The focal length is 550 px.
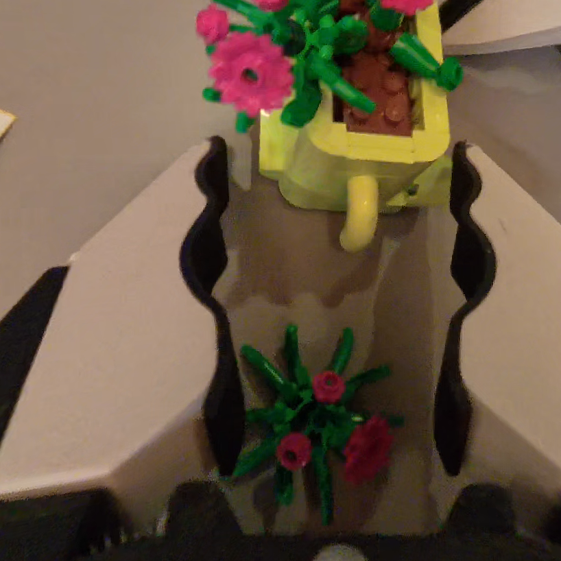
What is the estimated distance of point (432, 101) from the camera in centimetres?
12.1

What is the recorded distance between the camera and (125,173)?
0.502 ft

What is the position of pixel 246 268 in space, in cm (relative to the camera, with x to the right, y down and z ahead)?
(-0.8, -0.5, 15.5)

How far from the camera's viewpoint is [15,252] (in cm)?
14.5

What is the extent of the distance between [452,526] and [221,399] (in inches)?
1.26

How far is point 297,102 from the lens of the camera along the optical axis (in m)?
0.111

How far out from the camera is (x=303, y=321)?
0.509 feet

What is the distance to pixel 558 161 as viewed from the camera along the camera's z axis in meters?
0.182

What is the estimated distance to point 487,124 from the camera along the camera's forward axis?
0.587ft

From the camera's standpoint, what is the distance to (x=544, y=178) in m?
0.179

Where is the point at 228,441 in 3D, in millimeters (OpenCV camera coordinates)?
(-6, 21, 80)

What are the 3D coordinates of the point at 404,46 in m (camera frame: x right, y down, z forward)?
(0.028, -0.053, 0.116)

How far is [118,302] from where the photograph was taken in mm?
91
